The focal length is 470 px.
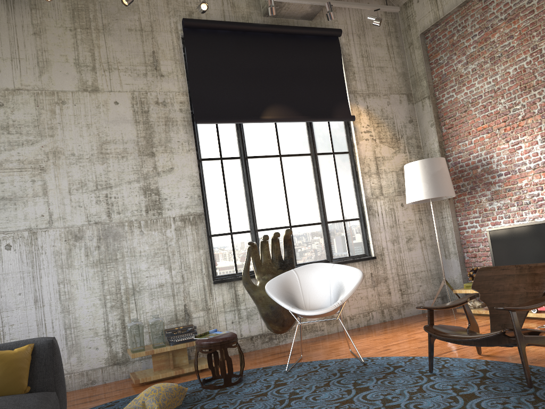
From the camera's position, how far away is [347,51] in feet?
24.2

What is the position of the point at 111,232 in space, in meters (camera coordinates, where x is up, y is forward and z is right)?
(-0.15, 5.70, -1.95)

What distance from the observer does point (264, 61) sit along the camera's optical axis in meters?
6.78

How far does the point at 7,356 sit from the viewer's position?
289 centimetres

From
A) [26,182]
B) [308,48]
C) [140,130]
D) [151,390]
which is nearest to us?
[151,390]

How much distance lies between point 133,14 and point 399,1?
14.2 feet

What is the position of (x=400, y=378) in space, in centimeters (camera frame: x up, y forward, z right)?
(-133, 395, 107)

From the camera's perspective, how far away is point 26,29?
5.64 metres

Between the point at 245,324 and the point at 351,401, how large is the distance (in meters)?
2.81

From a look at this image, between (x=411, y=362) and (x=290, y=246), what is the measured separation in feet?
7.13

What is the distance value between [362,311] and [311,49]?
396 centimetres

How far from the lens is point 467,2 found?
264 inches

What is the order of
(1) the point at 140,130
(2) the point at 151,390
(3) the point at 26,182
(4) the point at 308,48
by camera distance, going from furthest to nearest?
(4) the point at 308,48
(1) the point at 140,130
(3) the point at 26,182
(2) the point at 151,390

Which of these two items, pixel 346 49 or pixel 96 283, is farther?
pixel 346 49

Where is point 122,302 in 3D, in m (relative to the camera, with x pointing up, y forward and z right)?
(-0.99, 5.64, -1.80)

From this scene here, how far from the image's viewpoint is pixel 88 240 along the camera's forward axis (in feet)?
18.3

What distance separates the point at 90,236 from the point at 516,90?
5.67 metres

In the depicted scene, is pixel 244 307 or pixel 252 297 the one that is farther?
pixel 244 307

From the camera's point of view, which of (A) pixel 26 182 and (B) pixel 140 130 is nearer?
(A) pixel 26 182

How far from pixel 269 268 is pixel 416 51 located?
14.5 feet

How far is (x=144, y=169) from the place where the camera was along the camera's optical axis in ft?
19.5

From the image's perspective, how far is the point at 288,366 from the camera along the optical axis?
4977mm

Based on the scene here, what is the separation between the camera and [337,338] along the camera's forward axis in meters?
6.17
